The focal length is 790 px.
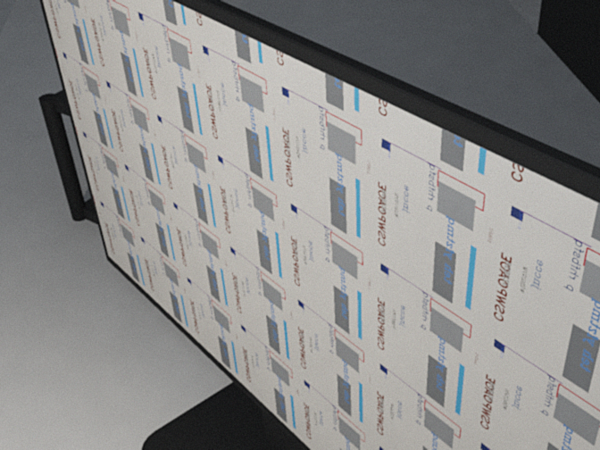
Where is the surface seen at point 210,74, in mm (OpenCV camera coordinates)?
(-53, -89, 469)

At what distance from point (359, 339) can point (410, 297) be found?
2.78 inches

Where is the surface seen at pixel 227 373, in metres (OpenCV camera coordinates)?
(-0.062, 0.126, 0.667)

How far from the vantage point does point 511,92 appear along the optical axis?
121.5 cm

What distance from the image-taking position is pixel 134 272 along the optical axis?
750 millimetres

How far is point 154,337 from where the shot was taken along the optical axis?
82.6 cm

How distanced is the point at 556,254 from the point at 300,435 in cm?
33.7

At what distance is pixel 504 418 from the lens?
0.382 meters

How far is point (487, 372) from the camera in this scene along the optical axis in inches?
14.87

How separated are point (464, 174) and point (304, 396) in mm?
278

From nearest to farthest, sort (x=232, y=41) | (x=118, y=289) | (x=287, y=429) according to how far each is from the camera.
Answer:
(x=232, y=41) → (x=287, y=429) → (x=118, y=289)

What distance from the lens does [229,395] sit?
743mm

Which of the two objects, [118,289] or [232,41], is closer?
[232,41]

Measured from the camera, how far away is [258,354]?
0.594 meters

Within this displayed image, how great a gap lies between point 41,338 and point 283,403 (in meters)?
0.354

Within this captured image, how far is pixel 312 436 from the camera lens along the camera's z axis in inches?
22.73

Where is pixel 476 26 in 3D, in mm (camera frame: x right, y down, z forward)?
(319, -359, 1423)

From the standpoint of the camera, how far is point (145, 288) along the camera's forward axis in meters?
0.743

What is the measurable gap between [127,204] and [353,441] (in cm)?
29.2

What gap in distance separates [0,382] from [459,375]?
54.9 centimetres

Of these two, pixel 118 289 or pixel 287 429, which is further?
pixel 118 289

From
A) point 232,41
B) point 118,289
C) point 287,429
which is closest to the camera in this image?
point 232,41
